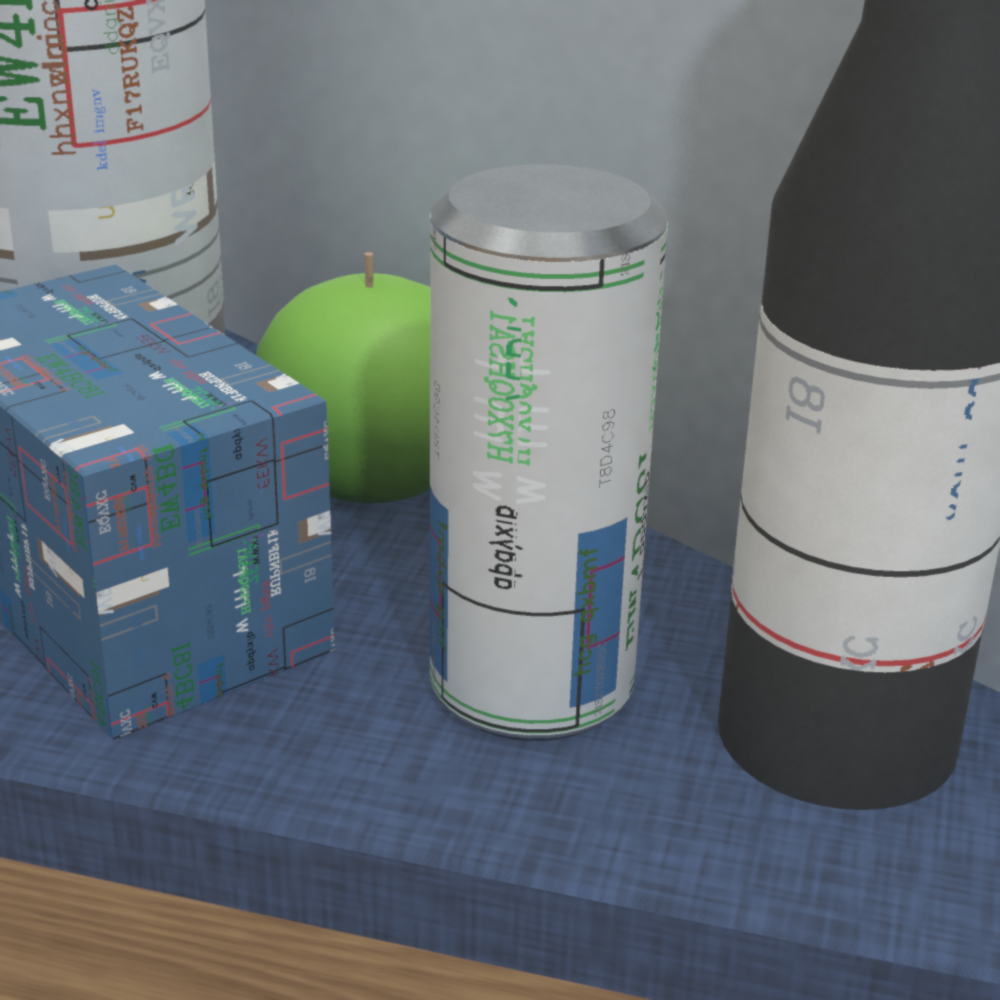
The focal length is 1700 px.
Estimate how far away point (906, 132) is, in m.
0.334
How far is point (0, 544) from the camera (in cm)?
44.5
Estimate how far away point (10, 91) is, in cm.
47.9
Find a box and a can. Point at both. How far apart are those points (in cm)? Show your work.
Box: pixel (155, 501), depth ≈ 39.9 cm
Can: pixel (540, 443), depth ≈ 37.9 cm
Difference across the image ≈ 9.1 cm
Depth difference = 39.9 - 37.9 = 2.0 cm
Straight-line distance = √(difference across the image² + depth difference²) = √(9.1² + 2.0²) = 9.3 cm
